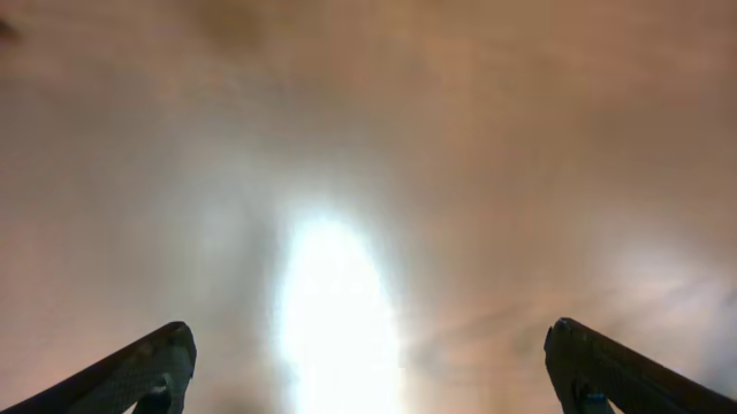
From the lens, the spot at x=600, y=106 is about 257 millimeters away.
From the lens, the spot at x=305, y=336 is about 276 millimeters away.
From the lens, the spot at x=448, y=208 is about 261 millimeters away.
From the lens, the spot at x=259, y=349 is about 271 millimeters away.
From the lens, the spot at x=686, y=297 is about 363 millimeters away.
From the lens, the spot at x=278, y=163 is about 222 millimeters away.
